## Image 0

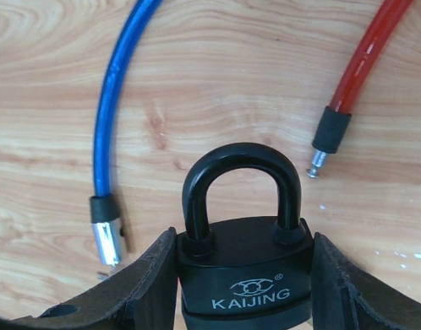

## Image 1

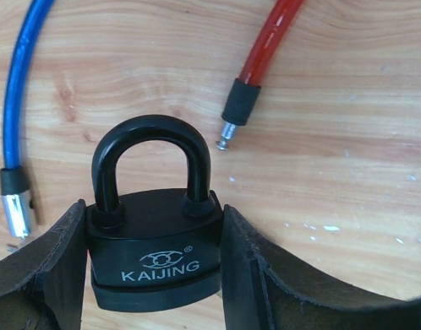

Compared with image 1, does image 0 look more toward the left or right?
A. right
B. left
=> B
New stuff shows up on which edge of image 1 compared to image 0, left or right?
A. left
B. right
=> B
